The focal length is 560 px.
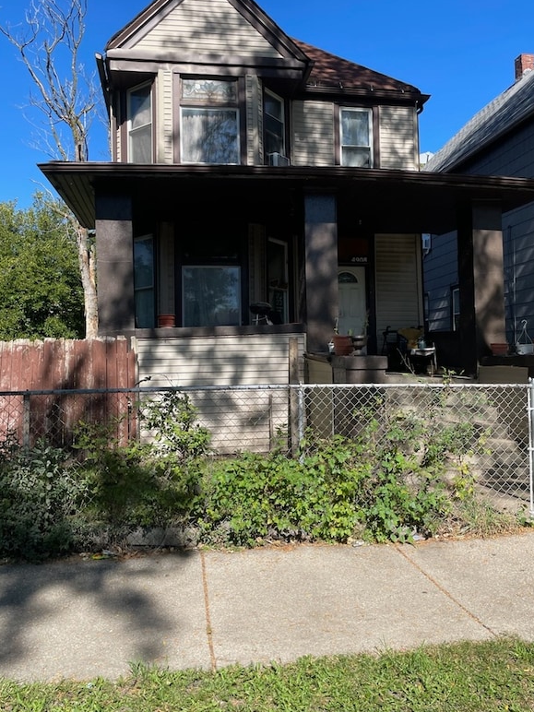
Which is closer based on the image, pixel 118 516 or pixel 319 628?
pixel 319 628

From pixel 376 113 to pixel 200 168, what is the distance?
578 centimetres

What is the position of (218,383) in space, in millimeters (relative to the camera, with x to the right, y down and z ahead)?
(-794, 442, 9121)

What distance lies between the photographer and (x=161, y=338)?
354 inches

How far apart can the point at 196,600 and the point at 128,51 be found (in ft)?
33.8

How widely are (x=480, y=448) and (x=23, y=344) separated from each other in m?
5.58

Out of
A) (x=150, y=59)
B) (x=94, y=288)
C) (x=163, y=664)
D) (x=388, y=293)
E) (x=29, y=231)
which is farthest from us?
(x=29, y=231)

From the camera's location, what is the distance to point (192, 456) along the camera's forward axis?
486 centimetres

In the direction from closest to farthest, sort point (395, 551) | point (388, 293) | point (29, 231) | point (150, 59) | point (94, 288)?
point (395, 551)
point (150, 59)
point (388, 293)
point (94, 288)
point (29, 231)

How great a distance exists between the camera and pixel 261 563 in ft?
14.0

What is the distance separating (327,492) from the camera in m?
4.68

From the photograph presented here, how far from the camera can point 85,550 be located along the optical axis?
4.50 meters

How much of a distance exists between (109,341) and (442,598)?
5397 millimetres

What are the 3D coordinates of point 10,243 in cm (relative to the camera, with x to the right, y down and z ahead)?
(-1114, -491, 2444)

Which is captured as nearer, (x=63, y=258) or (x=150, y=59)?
(x=150, y=59)

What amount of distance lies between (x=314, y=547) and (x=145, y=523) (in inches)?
54.9

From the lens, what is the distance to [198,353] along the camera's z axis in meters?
9.10

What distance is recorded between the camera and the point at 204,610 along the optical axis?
3.52 meters

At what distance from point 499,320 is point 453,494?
17.8ft

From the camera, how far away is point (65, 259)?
900 inches

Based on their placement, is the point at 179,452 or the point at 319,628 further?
the point at 179,452

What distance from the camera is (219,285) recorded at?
37.3 feet

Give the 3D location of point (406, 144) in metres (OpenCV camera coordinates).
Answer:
(3.15, -4.79, 12.61)
